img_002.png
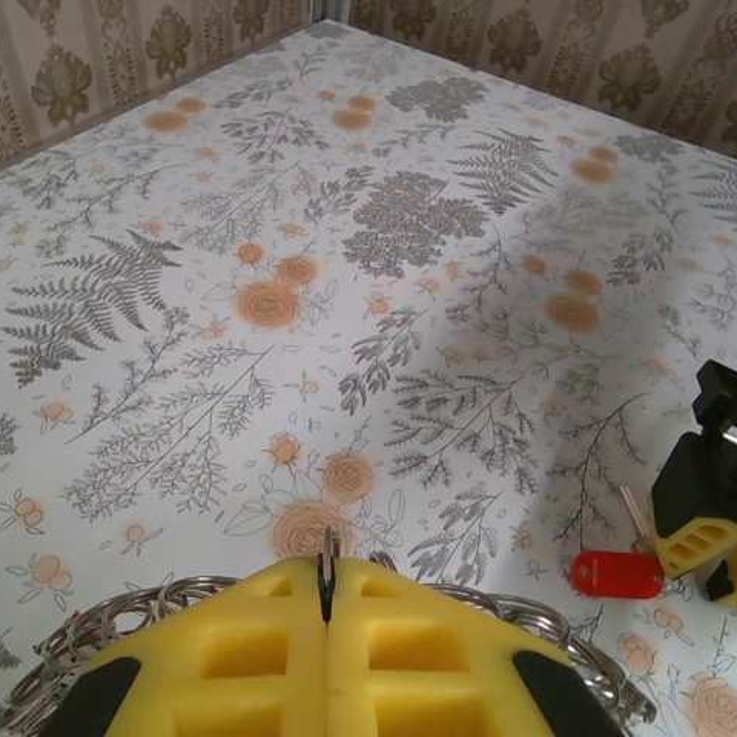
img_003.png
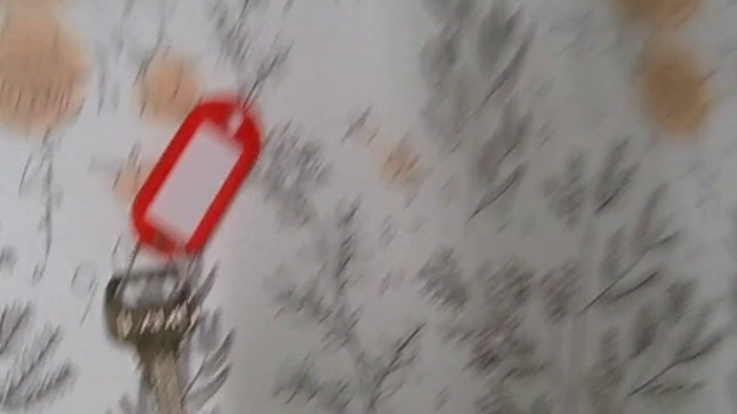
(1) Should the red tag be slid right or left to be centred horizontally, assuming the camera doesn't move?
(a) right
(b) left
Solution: a
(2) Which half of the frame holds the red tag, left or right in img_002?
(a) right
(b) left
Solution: a
